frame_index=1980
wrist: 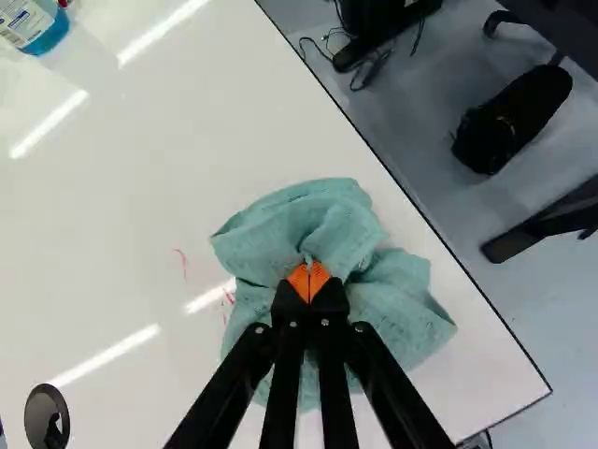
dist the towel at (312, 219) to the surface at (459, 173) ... 1.015 m
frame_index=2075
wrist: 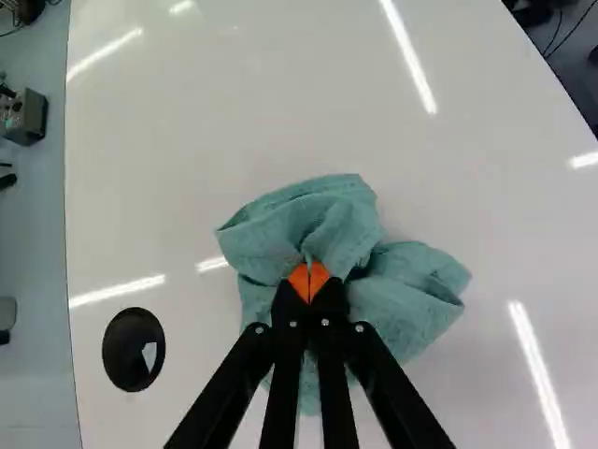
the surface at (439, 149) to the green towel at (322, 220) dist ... 0.140 m
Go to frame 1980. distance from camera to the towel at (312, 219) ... 0.181 m
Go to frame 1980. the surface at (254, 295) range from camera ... 0.184 m
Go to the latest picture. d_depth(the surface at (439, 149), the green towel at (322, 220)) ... 0.040 m
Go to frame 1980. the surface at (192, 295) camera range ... 0.237 m
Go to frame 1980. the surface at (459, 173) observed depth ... 0.937 m
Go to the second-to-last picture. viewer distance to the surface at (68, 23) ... 0.375 m
